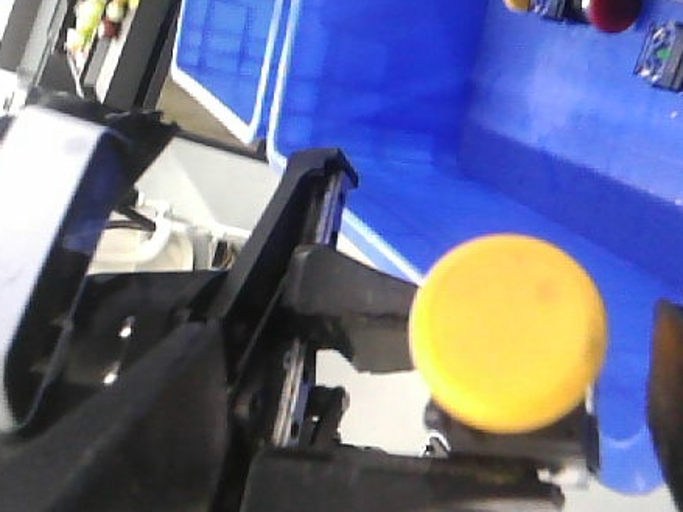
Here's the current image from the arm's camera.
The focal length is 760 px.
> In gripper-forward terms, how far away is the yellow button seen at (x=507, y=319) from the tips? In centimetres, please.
around 2.2 cm
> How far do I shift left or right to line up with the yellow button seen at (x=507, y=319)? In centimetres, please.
right 1.3 cm
